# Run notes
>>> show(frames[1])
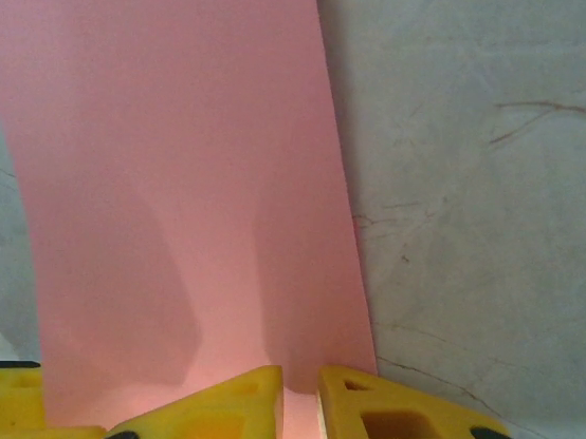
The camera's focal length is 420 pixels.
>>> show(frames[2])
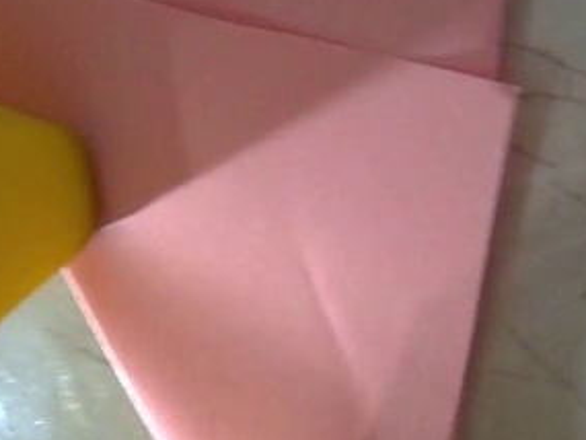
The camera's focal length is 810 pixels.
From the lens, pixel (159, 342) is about 0.11 m away.
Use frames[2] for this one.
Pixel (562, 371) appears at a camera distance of 0.07 m.
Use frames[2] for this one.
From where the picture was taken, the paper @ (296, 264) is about 0.09 m away.
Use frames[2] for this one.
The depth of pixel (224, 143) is 0.09 m.
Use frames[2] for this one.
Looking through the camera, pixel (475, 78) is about 0.07 m away.
